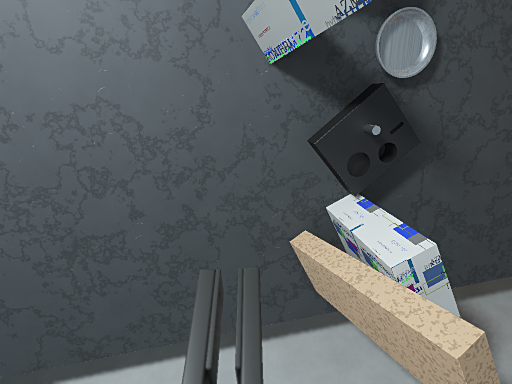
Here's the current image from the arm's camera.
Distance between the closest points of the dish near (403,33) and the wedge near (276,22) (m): 0.092
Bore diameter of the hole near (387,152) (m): 0.027
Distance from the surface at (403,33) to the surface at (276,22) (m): 0.187
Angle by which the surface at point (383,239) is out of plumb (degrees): 0
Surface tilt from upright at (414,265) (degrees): 90
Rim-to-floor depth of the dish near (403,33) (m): 0.012
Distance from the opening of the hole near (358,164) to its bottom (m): 0.011
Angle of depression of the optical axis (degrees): 70
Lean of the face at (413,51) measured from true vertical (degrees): 90
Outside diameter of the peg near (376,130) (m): 0.011
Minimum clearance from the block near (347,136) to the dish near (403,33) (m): 0.018
